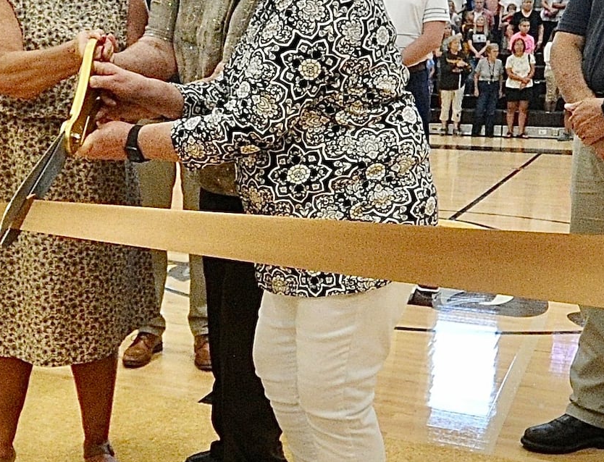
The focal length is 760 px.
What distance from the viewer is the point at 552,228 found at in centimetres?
459

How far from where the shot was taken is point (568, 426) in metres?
2.07

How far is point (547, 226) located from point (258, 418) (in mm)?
3422

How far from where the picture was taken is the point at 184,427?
6.90 feet

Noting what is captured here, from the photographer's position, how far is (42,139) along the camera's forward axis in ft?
4.91

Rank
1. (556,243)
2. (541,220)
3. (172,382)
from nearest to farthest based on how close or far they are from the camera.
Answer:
(556,243) → (172,382) → (541,220)

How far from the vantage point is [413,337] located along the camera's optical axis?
2882 mm

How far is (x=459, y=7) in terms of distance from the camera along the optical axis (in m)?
5.39

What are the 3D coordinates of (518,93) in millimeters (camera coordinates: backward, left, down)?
(-5822, -1609, -1030)

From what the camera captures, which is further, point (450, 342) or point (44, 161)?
point (450, 342)

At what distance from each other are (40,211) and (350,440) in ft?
2.12

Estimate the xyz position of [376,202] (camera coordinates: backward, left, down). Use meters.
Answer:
(-1.16, -0.11, -0.04)

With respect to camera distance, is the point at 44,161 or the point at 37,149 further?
the point at 37,149

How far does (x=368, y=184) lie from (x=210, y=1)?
54 centimetres

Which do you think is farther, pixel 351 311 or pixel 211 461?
pixel 211 461

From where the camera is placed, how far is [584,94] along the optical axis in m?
1.82

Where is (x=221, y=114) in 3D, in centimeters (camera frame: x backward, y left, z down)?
(-112, 12, -17)

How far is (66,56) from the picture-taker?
4.46 ft

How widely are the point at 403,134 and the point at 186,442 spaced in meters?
1.19

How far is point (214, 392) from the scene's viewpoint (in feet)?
5.58

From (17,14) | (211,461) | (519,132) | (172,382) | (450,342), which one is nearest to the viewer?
(17,14)

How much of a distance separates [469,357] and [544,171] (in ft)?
16.2

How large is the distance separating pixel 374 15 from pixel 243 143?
27 centimetres
